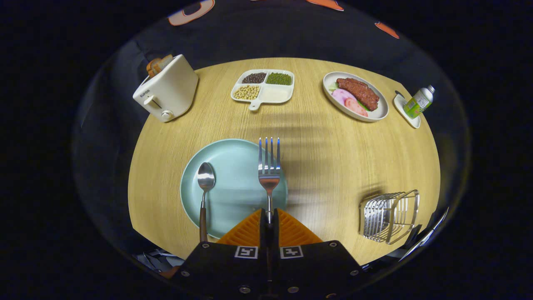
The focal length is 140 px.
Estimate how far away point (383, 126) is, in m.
0.272
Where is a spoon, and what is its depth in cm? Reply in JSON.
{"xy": [206, 175], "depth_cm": 25.3}
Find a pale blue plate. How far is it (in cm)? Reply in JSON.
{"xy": [235, 198], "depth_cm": 24.2}
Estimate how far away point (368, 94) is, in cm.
27.3
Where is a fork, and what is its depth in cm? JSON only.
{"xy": [267, 181], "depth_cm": 15.6}
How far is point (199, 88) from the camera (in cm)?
38.9
